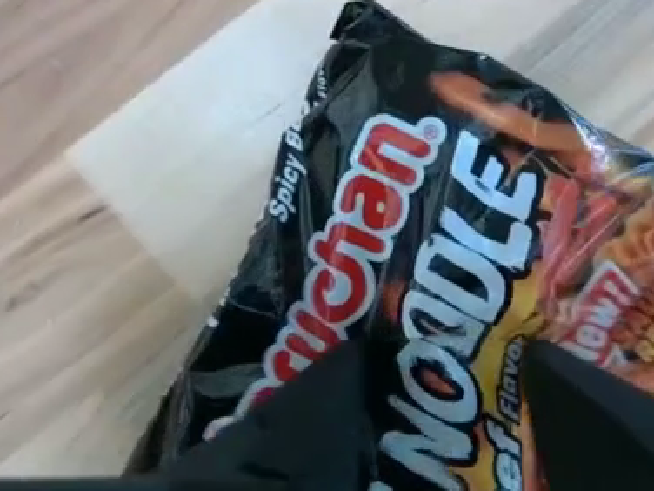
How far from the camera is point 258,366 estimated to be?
91 millimetres

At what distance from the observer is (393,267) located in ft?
0.28

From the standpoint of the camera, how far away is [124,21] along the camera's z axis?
0.11 m

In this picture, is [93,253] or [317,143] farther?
[93,253]

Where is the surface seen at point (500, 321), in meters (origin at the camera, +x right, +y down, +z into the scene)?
(0.028, 0.012, 0.088)

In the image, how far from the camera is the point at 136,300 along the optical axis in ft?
0.40

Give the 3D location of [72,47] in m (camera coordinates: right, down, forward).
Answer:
(-0.047, -0.037, 0.112)

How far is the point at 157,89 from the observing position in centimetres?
11.3

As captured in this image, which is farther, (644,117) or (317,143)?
(644,117)

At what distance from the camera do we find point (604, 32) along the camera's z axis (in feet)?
0.36

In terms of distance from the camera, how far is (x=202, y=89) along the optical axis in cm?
11.3

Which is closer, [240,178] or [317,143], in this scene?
[317,143]

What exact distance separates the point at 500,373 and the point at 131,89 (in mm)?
86

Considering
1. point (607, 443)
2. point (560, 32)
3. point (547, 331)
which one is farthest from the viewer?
point (560, 32)

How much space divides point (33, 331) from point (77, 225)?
2.5 cm

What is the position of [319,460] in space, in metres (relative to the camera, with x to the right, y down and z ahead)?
(-0.001, 0.027, 0.069)

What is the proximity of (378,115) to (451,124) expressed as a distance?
1.1 cm

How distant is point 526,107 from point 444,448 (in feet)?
0.18

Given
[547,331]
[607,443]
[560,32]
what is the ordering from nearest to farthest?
[607,443]
[547,331]
[560,32]

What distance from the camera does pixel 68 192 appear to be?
0.12 metres

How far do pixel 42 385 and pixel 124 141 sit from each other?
55 mm

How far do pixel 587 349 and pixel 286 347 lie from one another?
0.163 feet

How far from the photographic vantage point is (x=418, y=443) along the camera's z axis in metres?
0.09
